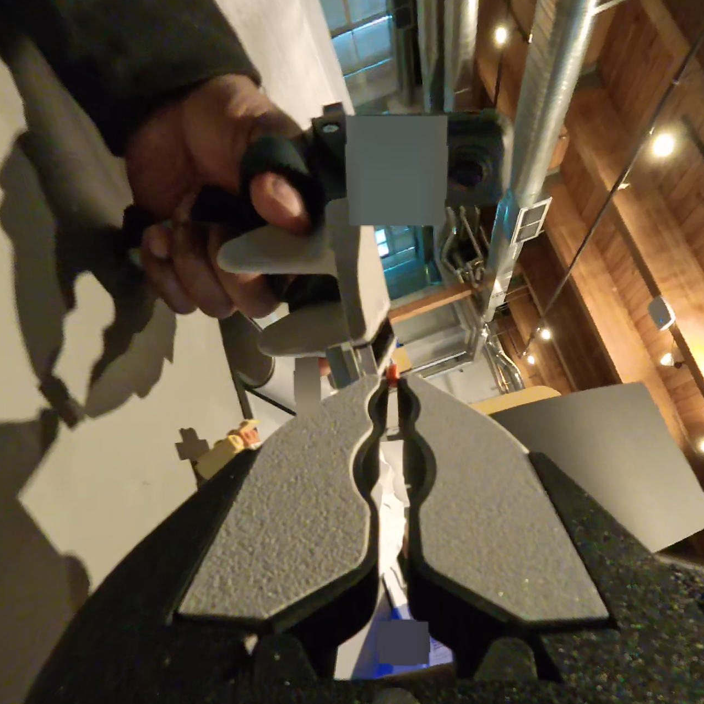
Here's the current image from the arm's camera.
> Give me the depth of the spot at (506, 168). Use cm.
It's 24.4cm away.
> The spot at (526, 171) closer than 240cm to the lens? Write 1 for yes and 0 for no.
0
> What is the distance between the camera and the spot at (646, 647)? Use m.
0.052m.
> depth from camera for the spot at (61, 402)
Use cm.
15.8cm.
